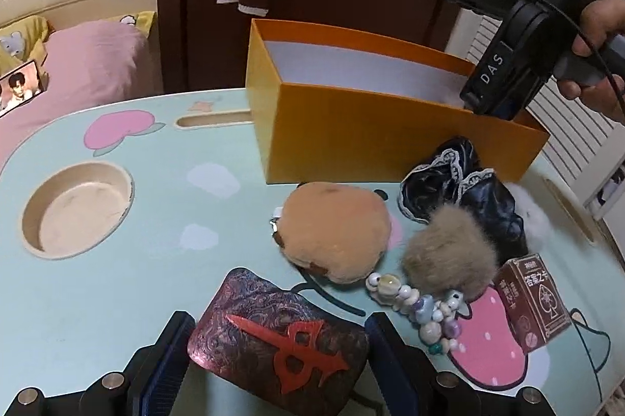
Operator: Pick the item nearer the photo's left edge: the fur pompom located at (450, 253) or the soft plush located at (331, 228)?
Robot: The soft plush.
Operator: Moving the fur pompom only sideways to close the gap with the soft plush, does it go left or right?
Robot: Left.
